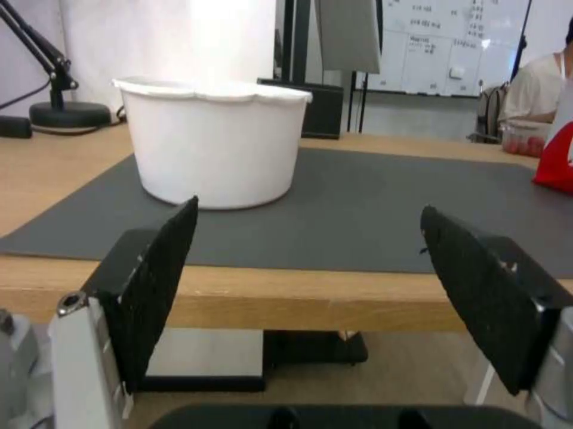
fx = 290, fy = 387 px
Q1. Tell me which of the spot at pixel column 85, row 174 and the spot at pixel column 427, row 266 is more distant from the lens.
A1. the spot at pixel column 85, row 174

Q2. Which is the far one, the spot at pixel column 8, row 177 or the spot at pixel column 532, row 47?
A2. the spot at pixel column 532, row 47

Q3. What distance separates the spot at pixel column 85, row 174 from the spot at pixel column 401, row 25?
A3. 2872 mm

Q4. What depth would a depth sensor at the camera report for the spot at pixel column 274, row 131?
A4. 310 mm

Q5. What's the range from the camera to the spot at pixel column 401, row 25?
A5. 2611 mm

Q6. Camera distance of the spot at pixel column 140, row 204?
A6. 326 mm

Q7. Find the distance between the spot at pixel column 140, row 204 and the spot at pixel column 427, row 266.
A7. 305 mm

